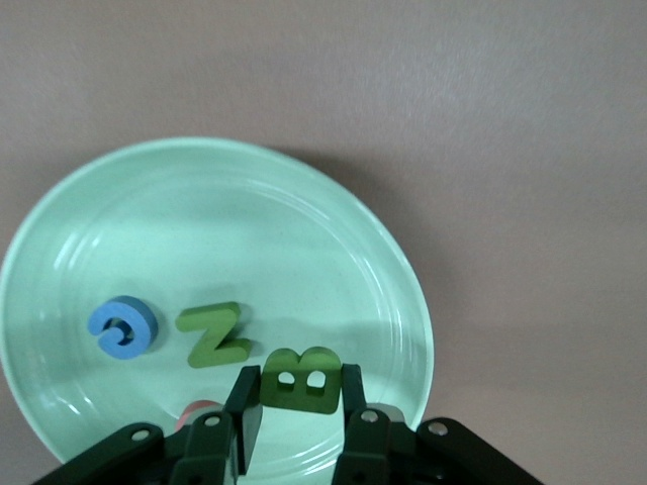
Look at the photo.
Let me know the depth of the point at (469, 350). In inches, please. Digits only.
7.7
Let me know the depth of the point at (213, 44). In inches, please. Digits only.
6.5
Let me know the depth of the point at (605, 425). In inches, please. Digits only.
8.0
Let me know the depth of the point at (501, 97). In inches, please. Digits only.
6.5
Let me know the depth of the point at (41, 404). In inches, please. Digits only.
7.4
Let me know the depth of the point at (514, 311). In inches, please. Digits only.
7.5
